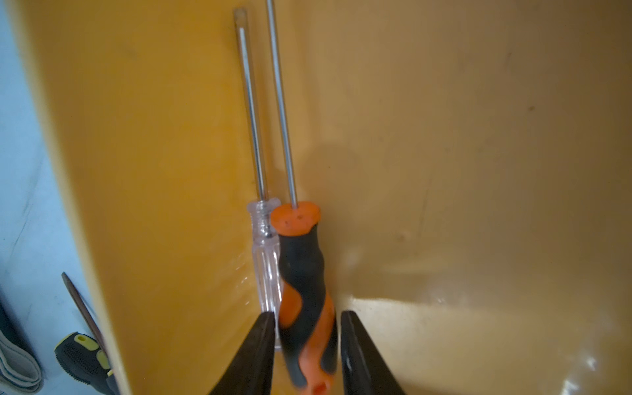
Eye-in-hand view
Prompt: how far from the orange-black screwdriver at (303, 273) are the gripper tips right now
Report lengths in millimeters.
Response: The gap is 27 millimeters.

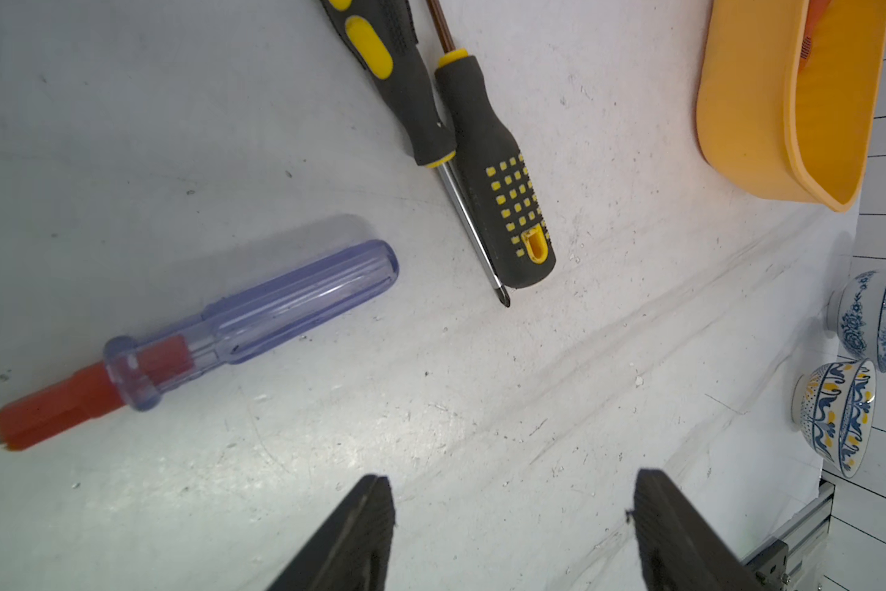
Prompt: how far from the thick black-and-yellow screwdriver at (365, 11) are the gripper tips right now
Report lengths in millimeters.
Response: The gap is 132 millimeters.

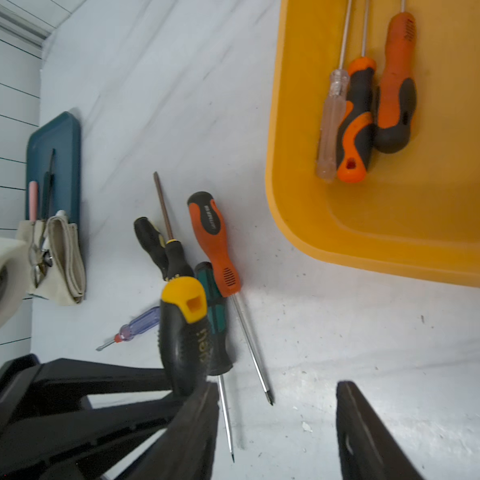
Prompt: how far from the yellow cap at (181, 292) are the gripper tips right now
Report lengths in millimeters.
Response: The gap is 67 millimeters.

